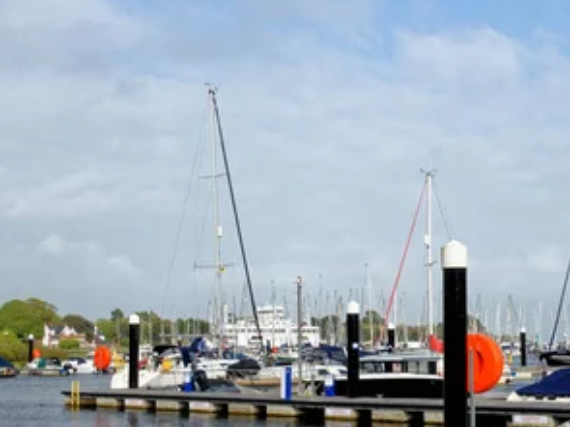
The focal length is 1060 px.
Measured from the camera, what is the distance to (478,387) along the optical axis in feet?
108

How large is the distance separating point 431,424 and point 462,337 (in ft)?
72.1

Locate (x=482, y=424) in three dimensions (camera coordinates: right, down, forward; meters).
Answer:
(8.31, 8.92, 44.09)

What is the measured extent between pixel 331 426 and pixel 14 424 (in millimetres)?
17499

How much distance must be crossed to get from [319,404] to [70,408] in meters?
21.1

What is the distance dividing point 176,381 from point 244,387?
475 cm

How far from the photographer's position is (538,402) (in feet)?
144

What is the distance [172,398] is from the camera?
5787 cm

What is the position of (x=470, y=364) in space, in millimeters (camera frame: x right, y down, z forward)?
(4653, 3792, 26308)

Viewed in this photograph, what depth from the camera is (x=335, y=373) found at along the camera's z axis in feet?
215

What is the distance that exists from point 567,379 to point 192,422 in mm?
18156

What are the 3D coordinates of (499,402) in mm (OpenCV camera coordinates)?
(9200, 8149, 44794)

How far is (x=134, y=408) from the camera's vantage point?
199 feet

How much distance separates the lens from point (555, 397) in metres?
47.7

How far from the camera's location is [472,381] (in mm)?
25529

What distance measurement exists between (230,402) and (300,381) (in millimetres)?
6838

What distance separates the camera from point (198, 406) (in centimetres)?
5636

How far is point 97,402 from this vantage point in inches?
2529
